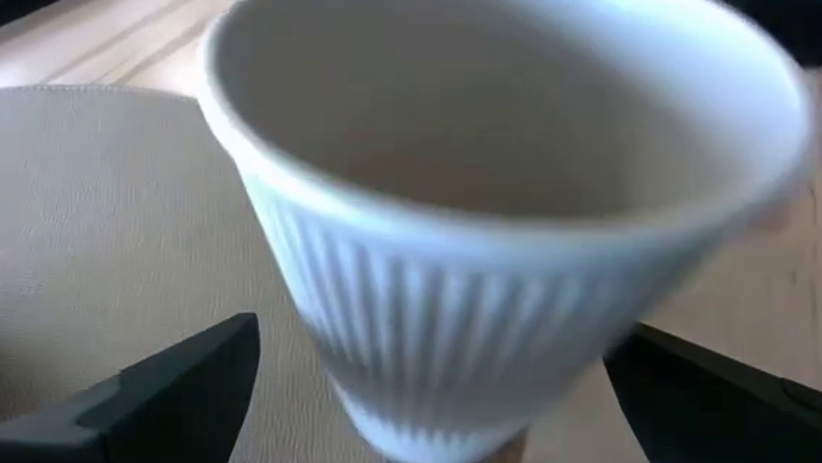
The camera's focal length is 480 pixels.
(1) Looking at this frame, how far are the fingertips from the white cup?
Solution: 6.2 cm
